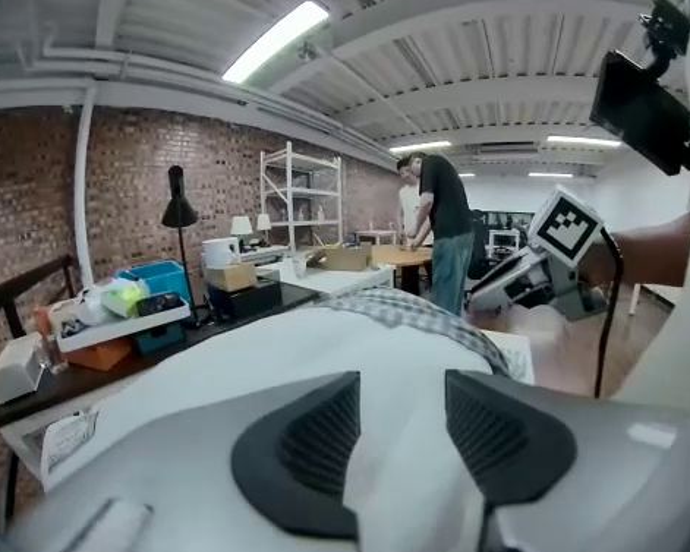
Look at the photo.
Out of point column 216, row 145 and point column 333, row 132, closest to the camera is point column 216, row 145.
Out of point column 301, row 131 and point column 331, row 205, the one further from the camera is point column 331, row 205.
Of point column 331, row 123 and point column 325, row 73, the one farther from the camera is point column 331, row 123.
